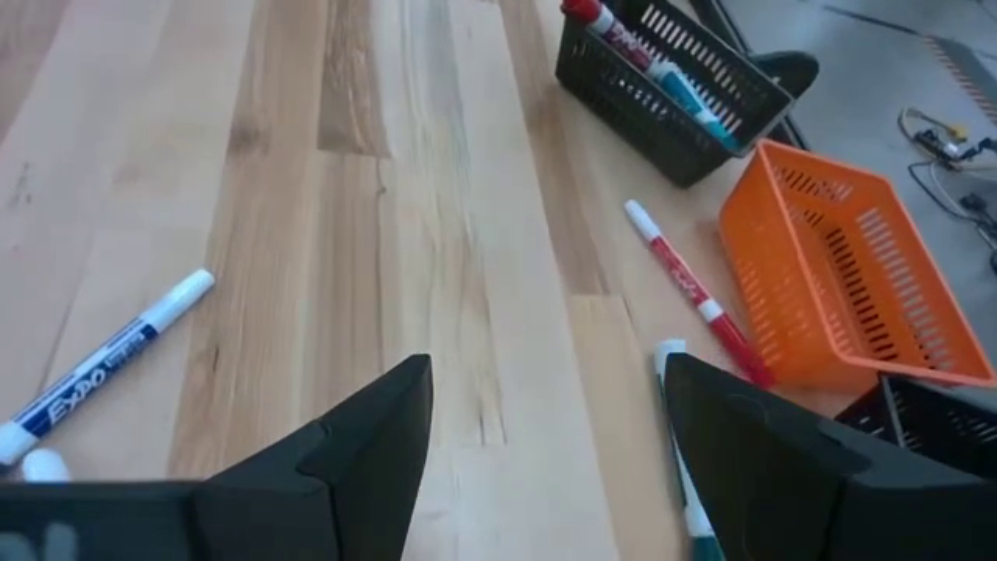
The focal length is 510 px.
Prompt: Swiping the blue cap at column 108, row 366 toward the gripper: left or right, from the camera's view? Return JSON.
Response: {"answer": "right"}

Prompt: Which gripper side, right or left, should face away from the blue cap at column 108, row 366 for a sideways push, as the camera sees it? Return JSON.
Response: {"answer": "right"}

